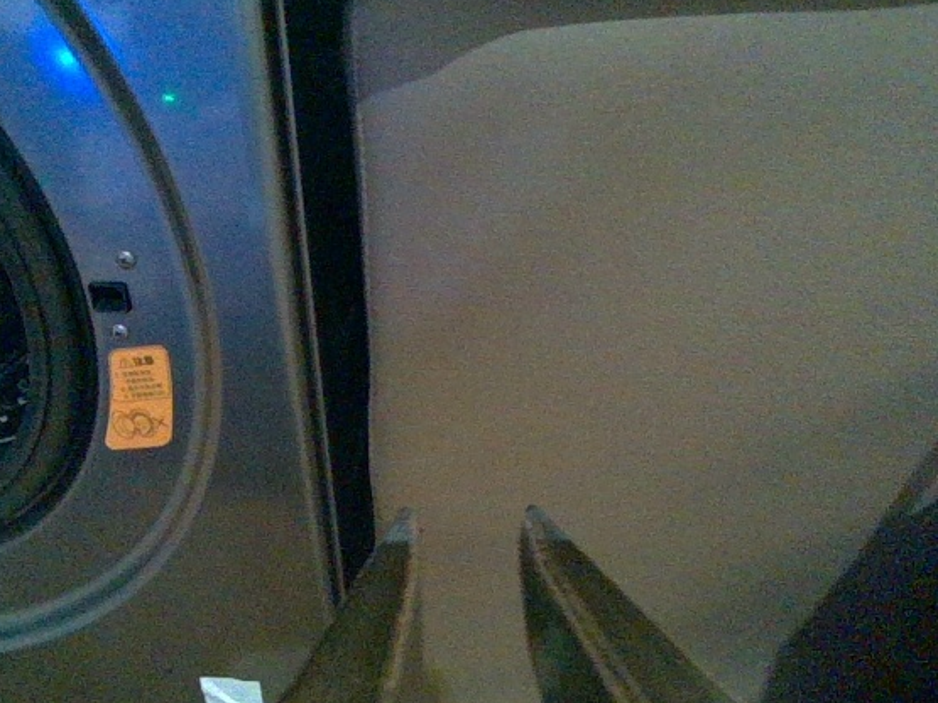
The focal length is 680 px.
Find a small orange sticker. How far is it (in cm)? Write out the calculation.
Position in the image: (139, 397)
Edge pixels: (109, 397), (173, 397)
Size in the image = 173 - 109 = 64 px
Actual size: about 3.5 cm
Depth = focal length * actual size / size in the image = 680 * 3.5 / 64 = 37.2 cm
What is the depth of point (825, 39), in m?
0.254
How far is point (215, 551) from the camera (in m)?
0.395
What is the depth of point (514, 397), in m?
0.349
